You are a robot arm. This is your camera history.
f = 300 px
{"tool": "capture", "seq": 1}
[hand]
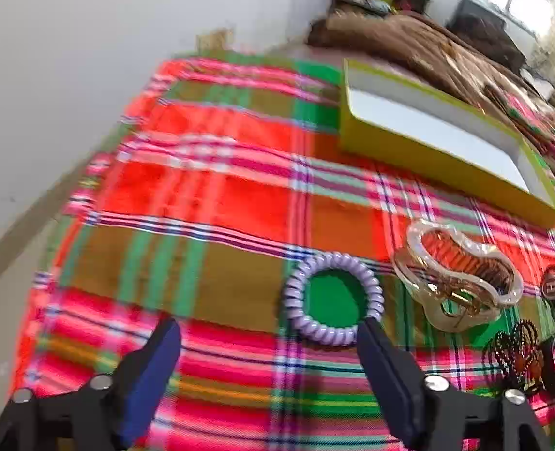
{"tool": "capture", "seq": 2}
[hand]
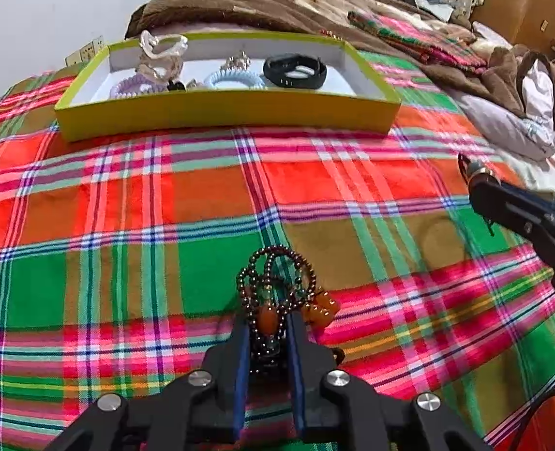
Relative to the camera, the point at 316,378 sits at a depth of 8cm.
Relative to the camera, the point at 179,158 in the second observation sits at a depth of 19cm.
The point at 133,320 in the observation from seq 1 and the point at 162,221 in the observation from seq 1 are 6cm apart.
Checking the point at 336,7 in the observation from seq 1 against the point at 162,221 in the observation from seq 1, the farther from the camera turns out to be the point at 336,7 in the observation from seq 1.
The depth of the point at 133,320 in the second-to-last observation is 13cm.
